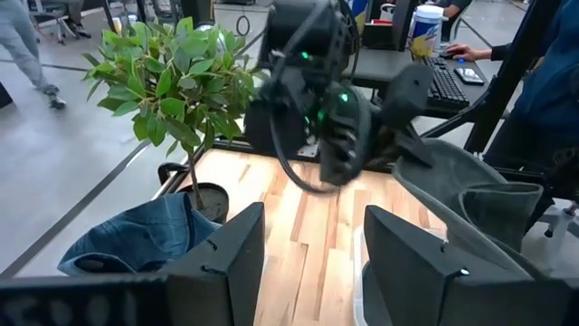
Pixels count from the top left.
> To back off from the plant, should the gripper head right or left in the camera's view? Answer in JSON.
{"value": "right"}
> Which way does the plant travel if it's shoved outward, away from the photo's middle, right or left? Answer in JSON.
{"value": "left"}
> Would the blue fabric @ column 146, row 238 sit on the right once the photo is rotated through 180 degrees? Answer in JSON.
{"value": "yes"}
